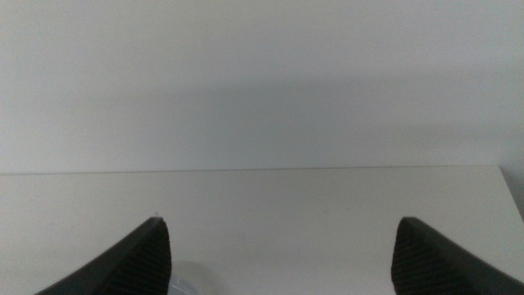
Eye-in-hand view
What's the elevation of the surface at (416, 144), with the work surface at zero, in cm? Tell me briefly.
Its height is 5.2 cm.
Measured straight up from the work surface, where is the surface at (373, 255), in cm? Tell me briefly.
Its height is 0.0 cm.
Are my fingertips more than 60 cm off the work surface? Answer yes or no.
no
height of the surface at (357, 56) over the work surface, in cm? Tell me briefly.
Its height is 20.8 cm.
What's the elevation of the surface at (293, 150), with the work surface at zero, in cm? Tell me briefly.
Its height is 4.8 cm.
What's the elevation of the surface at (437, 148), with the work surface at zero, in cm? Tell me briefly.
Its height is 4.2 cm.
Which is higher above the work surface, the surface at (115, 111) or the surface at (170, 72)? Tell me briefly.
The surface at (170, 72) is higher.
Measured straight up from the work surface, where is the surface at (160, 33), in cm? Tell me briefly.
It's 26.7 cm up.
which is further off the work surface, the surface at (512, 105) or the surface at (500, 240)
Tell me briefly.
It's the surface at (512, 105).
